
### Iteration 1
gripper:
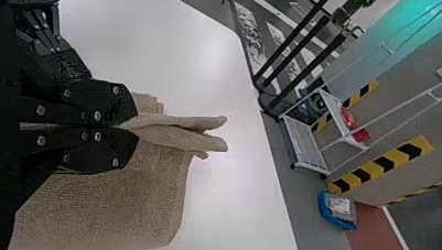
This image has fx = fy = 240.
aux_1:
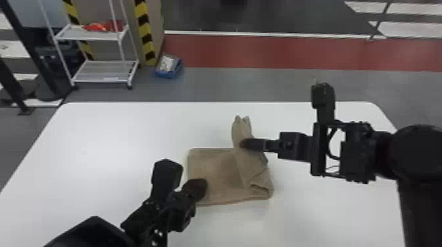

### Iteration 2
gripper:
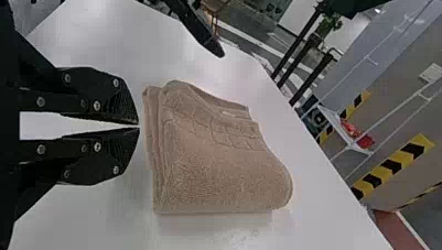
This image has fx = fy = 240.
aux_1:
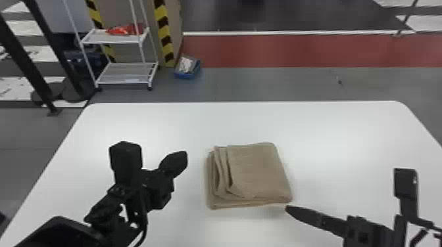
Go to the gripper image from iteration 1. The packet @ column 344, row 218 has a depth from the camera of 1.8 m.
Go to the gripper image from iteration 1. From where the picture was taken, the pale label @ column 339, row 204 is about 1.8 m away.
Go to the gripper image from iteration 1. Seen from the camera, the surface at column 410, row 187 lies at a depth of 2.1 m.
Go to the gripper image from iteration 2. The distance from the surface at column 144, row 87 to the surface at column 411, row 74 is 2.2 m.
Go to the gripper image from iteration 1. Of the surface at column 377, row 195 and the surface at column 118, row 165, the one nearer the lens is the surface at column 118, row 165.
